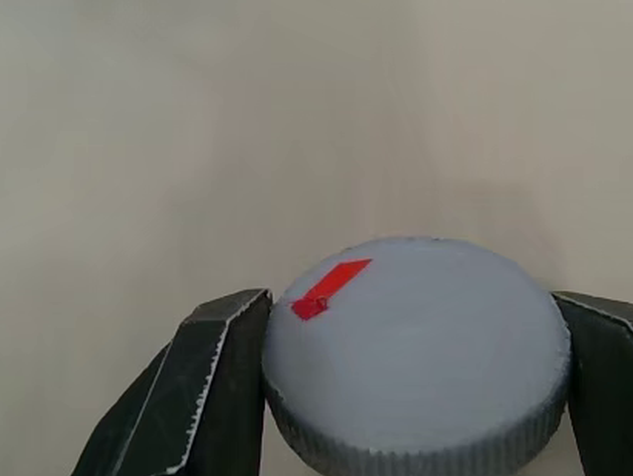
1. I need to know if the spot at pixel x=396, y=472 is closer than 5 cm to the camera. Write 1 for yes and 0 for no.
0
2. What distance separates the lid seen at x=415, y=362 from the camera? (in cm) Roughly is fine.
Seen from the camera, the lid seen at x=415, y=362 lies at a depth of 8 cm.
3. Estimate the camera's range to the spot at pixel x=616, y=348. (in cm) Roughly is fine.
The estimated depth of the spot at pixel x=616, y=348 from the camera is 7 cm.
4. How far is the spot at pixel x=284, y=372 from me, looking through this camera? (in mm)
Along the camera's viewing axis, the spot at pixel x=284, y=372 is 85 mm out.
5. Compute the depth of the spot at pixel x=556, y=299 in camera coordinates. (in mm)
In this image, the depth of the spot at pixel x=556, y=299 is roughly 94 mm.
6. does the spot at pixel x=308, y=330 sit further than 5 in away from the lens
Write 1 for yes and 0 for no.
0
